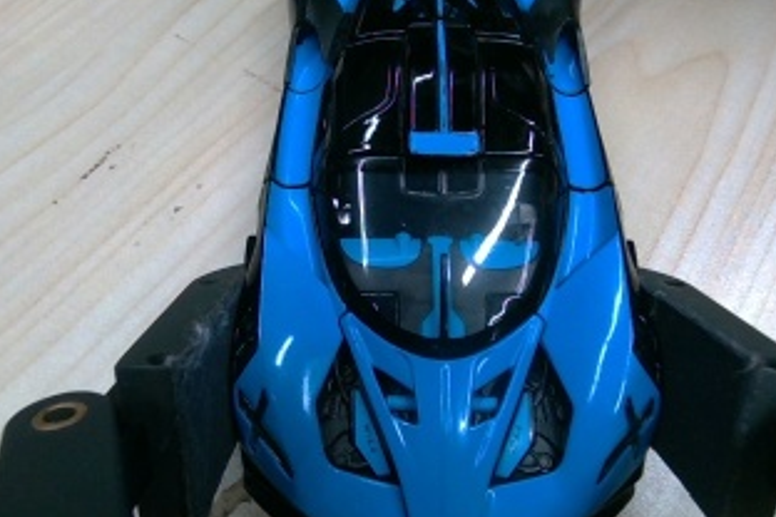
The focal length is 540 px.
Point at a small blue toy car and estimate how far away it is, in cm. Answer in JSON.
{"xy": [446, 396], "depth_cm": 6.9}
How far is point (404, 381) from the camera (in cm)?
7.0
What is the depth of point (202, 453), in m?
0.070
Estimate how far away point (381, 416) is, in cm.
6.9
